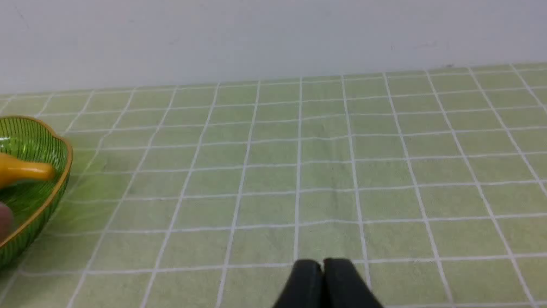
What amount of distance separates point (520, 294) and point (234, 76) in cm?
39.0

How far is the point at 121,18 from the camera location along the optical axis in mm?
542

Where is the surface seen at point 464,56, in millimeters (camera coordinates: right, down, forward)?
(215, -110, 548)

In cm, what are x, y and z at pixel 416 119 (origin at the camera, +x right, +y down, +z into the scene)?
(13.7, -3.3, 46.8)

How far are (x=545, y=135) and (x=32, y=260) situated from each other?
16.69 inches

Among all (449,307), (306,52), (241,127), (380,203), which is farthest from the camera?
(306,52)

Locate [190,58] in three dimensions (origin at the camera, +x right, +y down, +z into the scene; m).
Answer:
(-0.093, -0.107, 0.566)

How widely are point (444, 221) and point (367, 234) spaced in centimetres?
5.7

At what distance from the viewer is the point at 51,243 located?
37.5 cm

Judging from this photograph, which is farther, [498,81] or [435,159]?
[498,81]

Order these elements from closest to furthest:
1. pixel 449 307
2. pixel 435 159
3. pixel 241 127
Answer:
pixel 449 307, pixel 435 159, pixel 241 127

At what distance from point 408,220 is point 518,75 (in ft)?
0.89

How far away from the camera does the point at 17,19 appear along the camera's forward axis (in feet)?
1.80

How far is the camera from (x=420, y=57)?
552mm

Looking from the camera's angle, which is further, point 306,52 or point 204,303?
point 306,52

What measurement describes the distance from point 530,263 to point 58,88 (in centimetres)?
52.7

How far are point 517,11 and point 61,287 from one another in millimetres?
499

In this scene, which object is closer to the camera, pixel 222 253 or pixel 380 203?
pixel 222 253

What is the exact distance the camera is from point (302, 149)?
44.6 cm

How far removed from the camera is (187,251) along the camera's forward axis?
1.152 ft

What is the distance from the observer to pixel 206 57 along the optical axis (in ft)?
1.85

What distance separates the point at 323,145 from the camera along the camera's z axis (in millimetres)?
447

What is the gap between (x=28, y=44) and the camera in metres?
0.56
